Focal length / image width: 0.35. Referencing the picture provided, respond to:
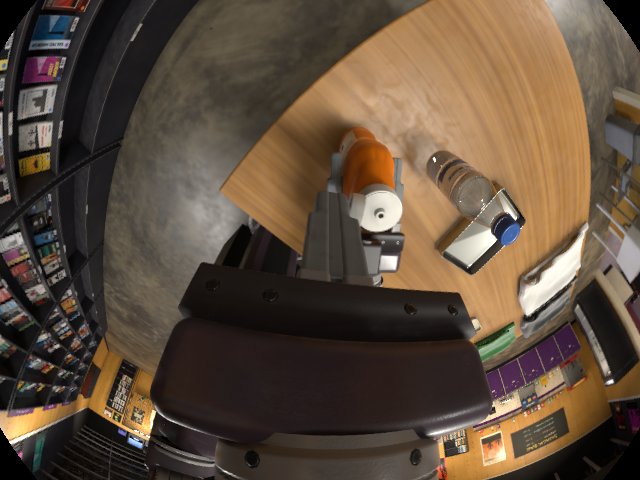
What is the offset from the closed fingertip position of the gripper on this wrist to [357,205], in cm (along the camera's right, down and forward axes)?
(1.8, -0.2, -0.9)

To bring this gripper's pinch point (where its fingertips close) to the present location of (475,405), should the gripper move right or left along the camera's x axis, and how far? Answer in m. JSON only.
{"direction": "right", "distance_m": 0.036}

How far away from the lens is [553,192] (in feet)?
1.084

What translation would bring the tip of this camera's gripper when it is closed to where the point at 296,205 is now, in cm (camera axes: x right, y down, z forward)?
(-4.9, -4.2, 24.8)

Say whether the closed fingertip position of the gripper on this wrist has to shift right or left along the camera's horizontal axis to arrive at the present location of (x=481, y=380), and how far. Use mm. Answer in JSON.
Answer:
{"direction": "right", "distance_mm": 41}

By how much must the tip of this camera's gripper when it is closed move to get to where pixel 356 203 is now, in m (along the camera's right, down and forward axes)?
(0.018, -0.003, -0.008)

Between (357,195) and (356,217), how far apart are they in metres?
0.019

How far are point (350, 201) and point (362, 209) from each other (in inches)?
0.40

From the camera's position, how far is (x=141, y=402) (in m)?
4.848

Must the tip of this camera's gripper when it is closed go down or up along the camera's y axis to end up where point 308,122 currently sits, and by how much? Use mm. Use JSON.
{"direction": "up", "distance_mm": 158}

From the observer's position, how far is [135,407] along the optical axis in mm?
4547

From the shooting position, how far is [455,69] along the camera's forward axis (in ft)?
0.757

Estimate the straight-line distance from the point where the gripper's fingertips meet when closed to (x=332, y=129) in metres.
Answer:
0.220

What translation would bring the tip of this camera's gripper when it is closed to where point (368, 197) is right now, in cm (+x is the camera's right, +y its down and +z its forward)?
(3.2, -1.3, 1.9)

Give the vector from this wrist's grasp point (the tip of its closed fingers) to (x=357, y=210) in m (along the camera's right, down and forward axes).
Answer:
(0.018, 0.002, -0.010)

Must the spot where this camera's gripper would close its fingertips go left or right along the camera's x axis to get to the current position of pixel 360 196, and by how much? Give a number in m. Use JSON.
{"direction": "right", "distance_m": 0.021}

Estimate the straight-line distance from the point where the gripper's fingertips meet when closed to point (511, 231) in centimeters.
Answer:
19.9

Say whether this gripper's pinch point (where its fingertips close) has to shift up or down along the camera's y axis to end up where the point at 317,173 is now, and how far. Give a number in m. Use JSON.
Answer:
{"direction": "up", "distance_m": 0.090}

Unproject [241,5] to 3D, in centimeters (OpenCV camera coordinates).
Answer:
(-37.1, -110.9, 58.6)
